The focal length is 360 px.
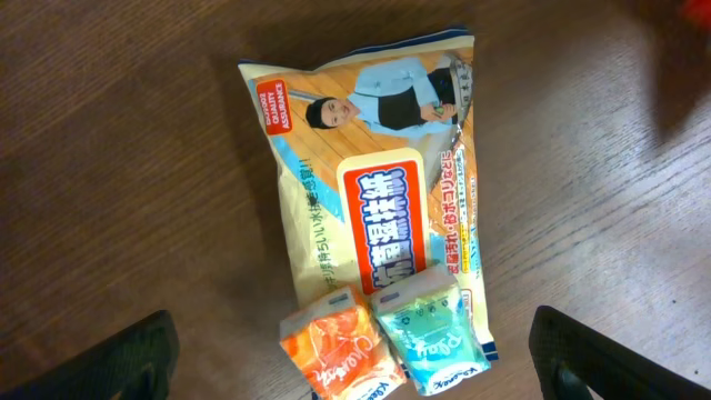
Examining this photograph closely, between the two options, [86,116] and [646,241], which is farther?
[646,241]

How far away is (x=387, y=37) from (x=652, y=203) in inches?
9.13

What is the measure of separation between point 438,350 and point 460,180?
0.101m

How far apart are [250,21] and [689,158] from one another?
320 millimetres

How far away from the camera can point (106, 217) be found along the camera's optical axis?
232 mm

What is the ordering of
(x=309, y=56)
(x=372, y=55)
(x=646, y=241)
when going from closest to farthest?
(x=372, y=55) → (x=309, y=56) → (x=646, y=241)

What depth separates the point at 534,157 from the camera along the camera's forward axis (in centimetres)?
25.0

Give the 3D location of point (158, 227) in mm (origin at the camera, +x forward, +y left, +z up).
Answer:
(237, 131, -17)

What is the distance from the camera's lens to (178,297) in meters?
0.248

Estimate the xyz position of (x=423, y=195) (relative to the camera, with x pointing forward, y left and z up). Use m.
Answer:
(0.212, -0.039, 0.003)

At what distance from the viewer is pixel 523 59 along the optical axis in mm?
235

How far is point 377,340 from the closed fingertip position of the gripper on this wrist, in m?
0.136

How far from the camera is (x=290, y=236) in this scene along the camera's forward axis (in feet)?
0.733

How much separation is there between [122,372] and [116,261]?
7.87 inches

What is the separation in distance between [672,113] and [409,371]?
0.841 feet

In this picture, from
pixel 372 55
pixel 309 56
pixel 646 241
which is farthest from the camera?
pixel 646 241

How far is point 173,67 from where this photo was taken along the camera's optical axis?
21.7 cm

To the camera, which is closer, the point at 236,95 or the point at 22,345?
the point at 236,95

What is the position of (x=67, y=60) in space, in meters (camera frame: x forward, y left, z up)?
(0.210, 0.171, 0.083)

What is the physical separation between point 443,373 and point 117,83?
0.871ft

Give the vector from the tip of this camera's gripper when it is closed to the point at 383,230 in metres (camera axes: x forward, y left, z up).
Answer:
(0.124, -0.017, 0.016)

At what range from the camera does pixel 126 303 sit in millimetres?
246

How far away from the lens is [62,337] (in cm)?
24.7

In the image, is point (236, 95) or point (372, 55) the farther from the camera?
point (236, 95)

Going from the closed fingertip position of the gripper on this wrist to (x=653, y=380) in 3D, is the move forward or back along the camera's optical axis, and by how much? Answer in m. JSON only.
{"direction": "back", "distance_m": 0.036}

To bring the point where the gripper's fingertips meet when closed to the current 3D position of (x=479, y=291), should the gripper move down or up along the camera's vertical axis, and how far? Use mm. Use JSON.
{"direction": "down", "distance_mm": 28}

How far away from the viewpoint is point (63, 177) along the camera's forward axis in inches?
8.83
